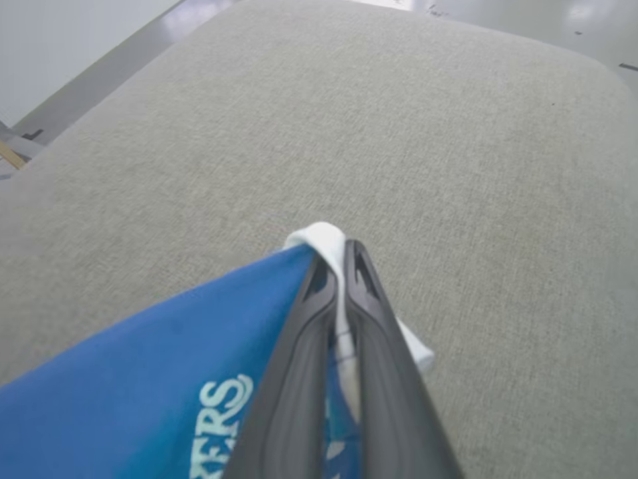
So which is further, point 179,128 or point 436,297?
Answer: I'd go with point 179,128.
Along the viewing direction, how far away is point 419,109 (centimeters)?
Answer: 26.2 cm from the camera.
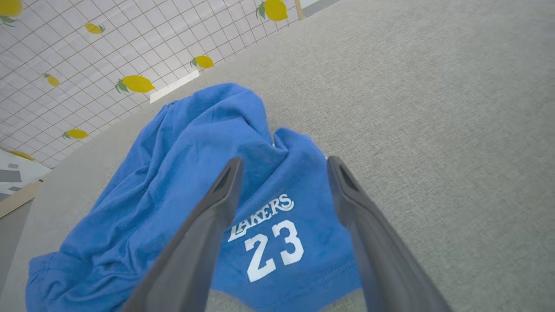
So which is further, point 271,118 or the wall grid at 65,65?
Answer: I'd go with the wall grid at 65,65.
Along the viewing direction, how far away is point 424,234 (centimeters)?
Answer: 14.9 cm from the camera.
